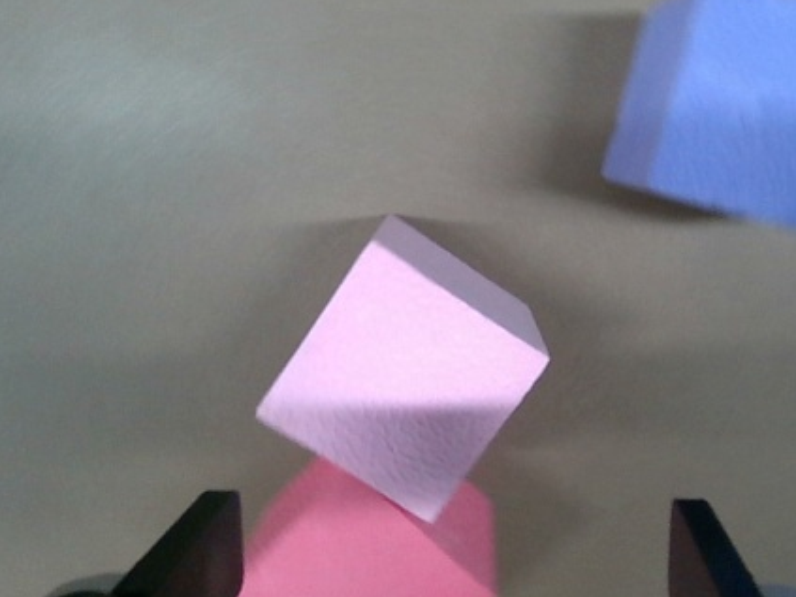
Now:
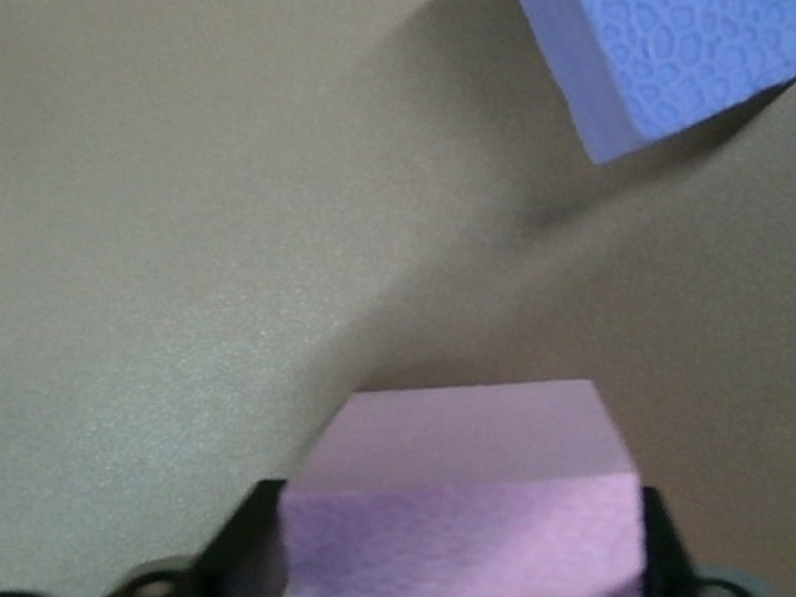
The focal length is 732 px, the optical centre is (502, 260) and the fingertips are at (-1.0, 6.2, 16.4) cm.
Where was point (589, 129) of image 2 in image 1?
[618, 156]
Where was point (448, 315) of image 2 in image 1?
[456, 193]
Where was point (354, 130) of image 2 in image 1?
[490, 50]
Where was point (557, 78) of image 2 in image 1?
[622, 116]
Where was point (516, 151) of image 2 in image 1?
[566, 134]
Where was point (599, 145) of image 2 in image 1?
[614, 168]
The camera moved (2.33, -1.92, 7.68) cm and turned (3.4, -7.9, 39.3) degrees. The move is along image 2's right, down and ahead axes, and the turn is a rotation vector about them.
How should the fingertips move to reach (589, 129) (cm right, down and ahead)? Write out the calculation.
Same point in image 1: (618, 156)
Lens distortion: small
Without the rotation = (618, 156) rotated by (-3.4, 7.9, -39.3) degrees = (634, 111)
Disparity in x = 634 - 589 = 45 px
Pixels from centre = 634 - 502 = 132 px
Depth = (focal length * move right - pixels from centre * move ahead) / disparity = (732 * 2.33 - 132 * 7.68) / 45 = (1705.56 - 1013.76) / 45 = 691.8 / 45 = 15.4 cm
Right of the camera = (x - centre x) * depth / focal length = (589 - 502) * 15.4 / 732 = 1.8 cm
Down from the camera = (y - centre y) * depth / focal length = (129 - 260) * 15.4 / 732 = -2.8 cm
Offset = (right, down, depth) - fingertips = (1.8, -2.8, 15.4) - (-1.0, 6.2, 16.4) = (2.8, -9.0, -1.0) cm
Between the fingers? no
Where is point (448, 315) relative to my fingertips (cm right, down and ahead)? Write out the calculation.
Same point in image 1: (456, 193)
Lens distortion: small
Without the rotation = (456, 193) rotated by (-3.4, 7.9, -39.3) degrees = (532, 244)
Disparity in x = 532 - 448 = 84 px
Pixels from centre = 532 - 502 = 30 px
Depth = (focal length * move right - pixels from centre * move ahead) / disparity = (732 * 2.33 - 30 * 7.68) / 84 = (1705.56 - 230.4) / 84 = 1475.16 / 84 = 17.6 cm
Right of the camera = (x - centre x) * depth / focal length = (448 - 502) * 17.6 / 732 = -1.3 cm
Down from the camera = (y - centre y) * depth / focal length = (315 - 260) * 17.6 / 732 = 1.3 cm
Offset = (right, down, depth) - fingertips = (-1.3, 1.3, 17.6) - (-1.0, 6.2, 16.4) = (-0.3, -4.9, 1.2) cm
Between the fingers? no
